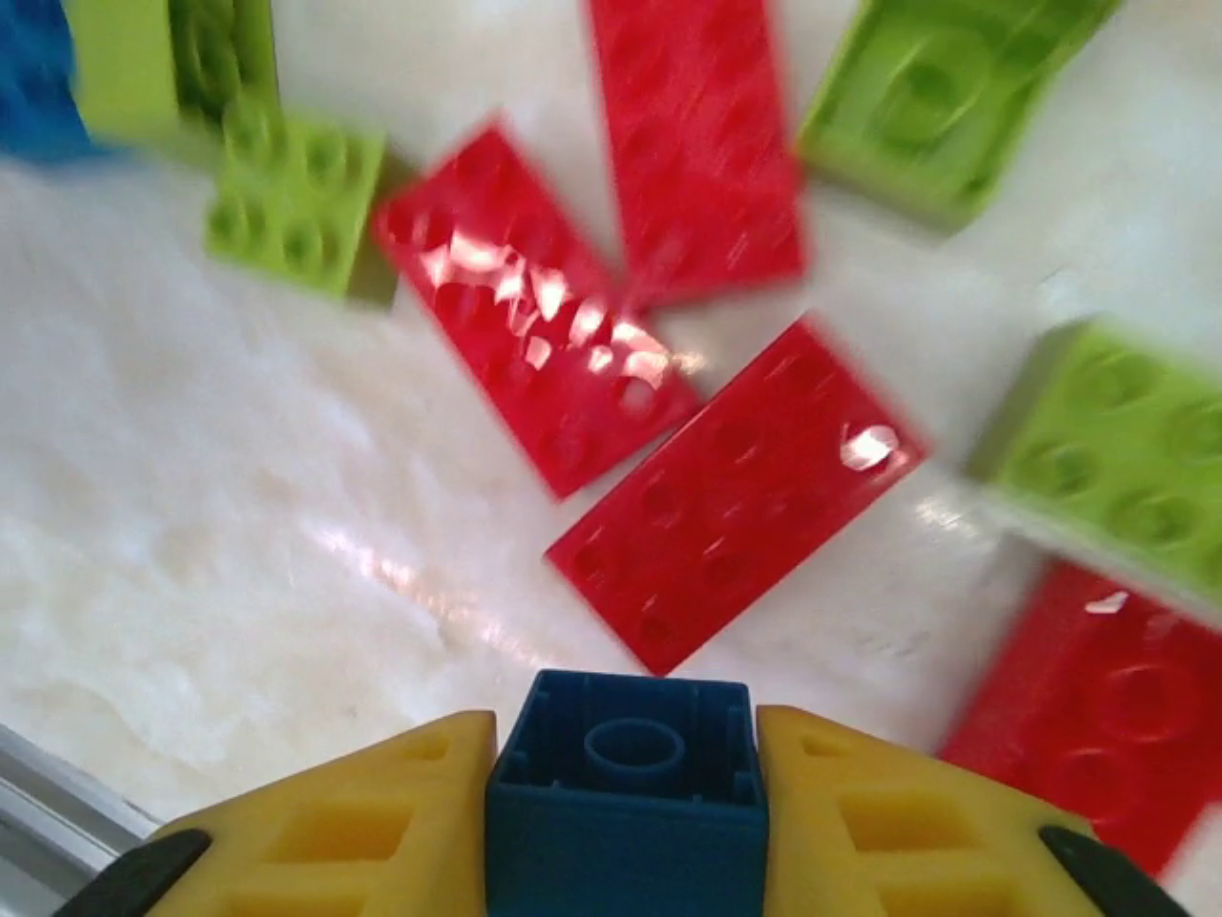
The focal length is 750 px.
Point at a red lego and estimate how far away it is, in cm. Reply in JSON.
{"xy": [795, 447], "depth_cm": 12.8}
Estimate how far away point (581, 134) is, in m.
0.149
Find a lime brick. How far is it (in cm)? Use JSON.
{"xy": [163, 65], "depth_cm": 12.9}
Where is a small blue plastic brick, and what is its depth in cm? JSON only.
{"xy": [625, 810], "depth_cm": 7.3}
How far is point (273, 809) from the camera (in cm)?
6.7
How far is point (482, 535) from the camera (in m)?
0.160
